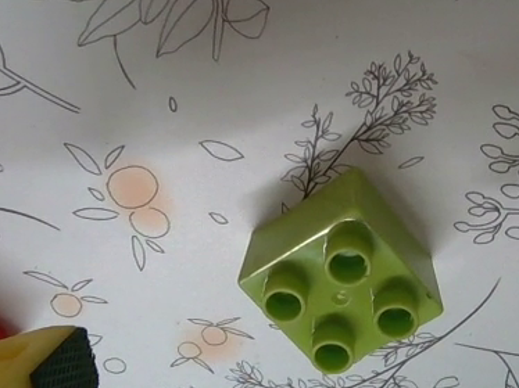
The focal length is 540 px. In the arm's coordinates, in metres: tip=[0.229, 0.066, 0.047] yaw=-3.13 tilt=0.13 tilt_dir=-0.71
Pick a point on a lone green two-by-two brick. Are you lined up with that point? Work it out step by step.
Lone green two-by-two brick: pixel (342, 287)
Going straight down, the gripper lands at: (318, 282)
Gap right in the picture ≈ 0.005 m
Gap up in the picture ≈ -0.002 m
Picture right, in the arm's axes = (cos(yaw), sin(yaw)) = (cos(-3.13), sin(-3.13)) = (-1.000, -0.012)
Picture up, in the arm's axes = (-sin(yaw), cos(yaw)) = (0.012, -1.000)
Move = gap right × picture right + gap up × picture up = 0.005 × (-1.000, -0.012) + (-0.002) × (0.012, -1.000) = (-0.005, 0.002) m
Target = tip + move = (0.229, 0.066) + (-0.005, 0.002) = (0.224, 0.068) m
Distance to move = √((-0.005)² + 0.002²) = 0.005 m
Lined up (within 0.02 m)? 0.005 < 0.02, so yes
